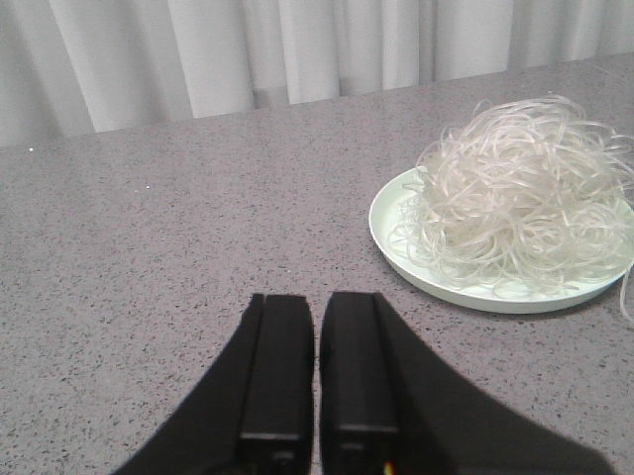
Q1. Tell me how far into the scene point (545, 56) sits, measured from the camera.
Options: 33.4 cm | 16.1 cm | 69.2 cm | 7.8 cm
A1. 69.2 cm

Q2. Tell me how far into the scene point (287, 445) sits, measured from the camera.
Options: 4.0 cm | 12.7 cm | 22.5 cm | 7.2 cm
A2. 7.2 cm

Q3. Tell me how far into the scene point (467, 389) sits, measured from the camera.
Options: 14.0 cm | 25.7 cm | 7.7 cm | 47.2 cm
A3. 7.7 cm

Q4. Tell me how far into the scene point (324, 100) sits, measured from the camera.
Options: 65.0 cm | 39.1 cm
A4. 65.0 cm

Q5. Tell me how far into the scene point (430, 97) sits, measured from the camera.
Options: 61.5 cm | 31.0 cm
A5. 61.5 cm

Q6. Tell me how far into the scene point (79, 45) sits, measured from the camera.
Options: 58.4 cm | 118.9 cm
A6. 58.4 cm

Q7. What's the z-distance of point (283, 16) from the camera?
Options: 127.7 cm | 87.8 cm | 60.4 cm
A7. 60.4 cm

